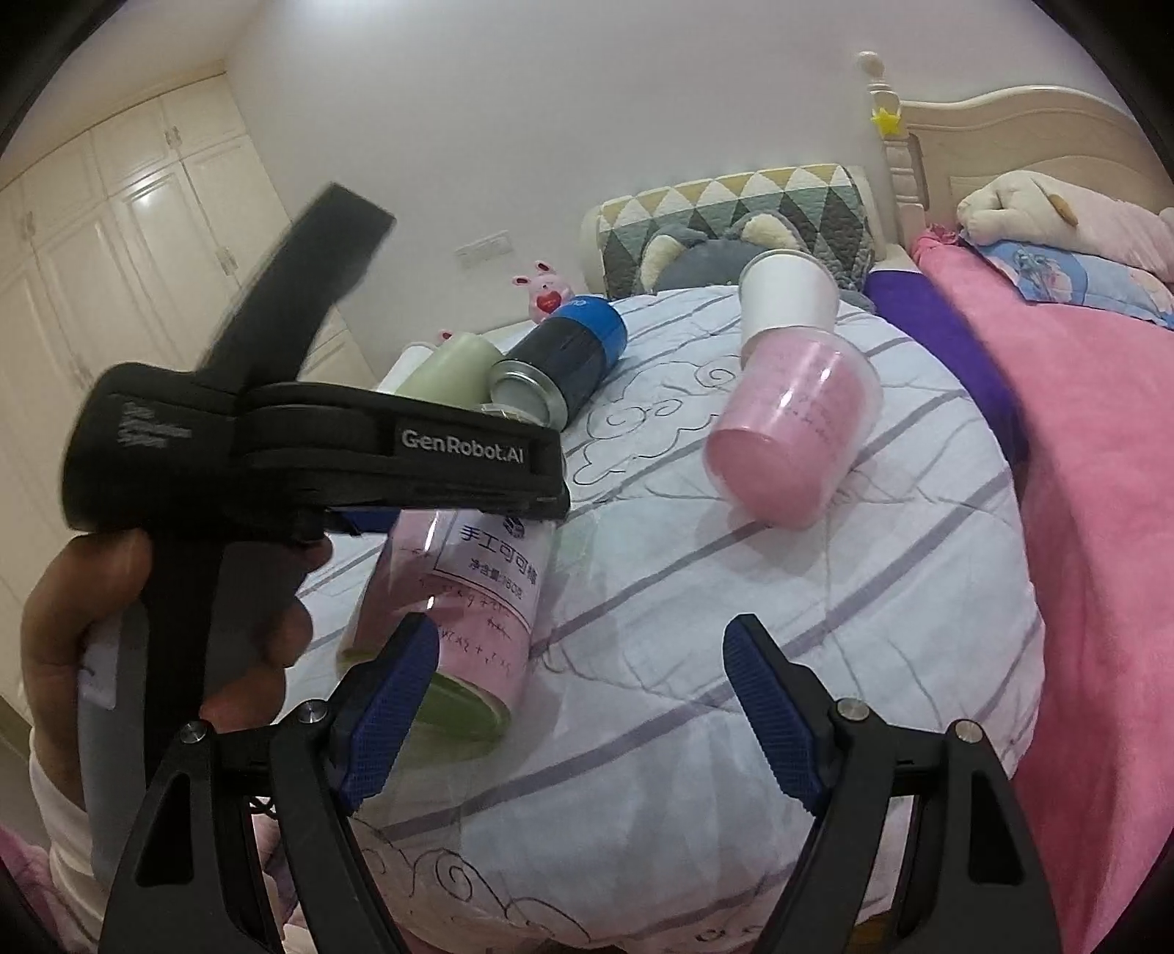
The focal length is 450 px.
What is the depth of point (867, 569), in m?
0.140
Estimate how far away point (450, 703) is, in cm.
13.0
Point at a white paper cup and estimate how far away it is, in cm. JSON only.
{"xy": [784, 286], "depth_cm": 22.1}
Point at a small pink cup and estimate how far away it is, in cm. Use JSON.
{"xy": [800, 412], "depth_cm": 14.7}
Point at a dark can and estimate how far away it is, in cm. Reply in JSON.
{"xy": [548, 376], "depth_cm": 27.4}
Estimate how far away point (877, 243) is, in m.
0.693
